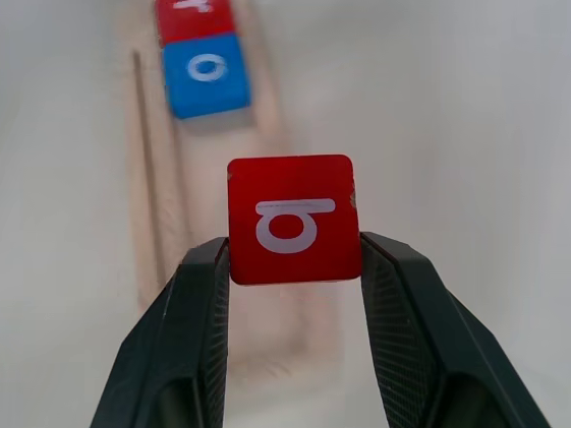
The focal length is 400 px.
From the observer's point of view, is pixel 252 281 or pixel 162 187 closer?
pixel 252 281

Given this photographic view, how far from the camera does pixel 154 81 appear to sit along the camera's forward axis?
6.41 inches

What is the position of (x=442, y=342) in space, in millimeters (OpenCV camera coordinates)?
(24, 19, 61)

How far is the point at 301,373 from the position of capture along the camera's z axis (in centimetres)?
13.8

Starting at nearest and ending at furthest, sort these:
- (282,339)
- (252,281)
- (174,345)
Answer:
(174,345) → (252,281) → (282,339)

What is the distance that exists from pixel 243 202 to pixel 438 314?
5.3 centimetres

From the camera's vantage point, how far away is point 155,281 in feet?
0.477

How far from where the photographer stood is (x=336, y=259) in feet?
0.312

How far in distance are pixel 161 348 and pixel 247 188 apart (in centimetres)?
5.0

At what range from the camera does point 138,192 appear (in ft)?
0.504

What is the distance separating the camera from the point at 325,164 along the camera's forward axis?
4.16 inches

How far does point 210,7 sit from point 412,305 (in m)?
0.148

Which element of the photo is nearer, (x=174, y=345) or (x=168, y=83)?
(x=174, y=345)

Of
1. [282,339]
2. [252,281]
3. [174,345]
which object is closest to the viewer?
[174,345]

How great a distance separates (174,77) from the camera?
0.155 m

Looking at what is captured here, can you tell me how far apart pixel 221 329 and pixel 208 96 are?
103 millimetres

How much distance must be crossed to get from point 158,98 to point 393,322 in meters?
0.131

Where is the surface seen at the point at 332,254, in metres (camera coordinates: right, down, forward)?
(0.011, 0.010, 0.095)

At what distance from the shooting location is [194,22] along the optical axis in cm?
16.1

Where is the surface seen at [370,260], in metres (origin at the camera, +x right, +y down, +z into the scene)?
(0.019, 0.011, 0.092)

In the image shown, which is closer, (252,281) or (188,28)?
(252,281)

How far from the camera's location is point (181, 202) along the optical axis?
0.152 m

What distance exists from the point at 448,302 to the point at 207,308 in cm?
4.1
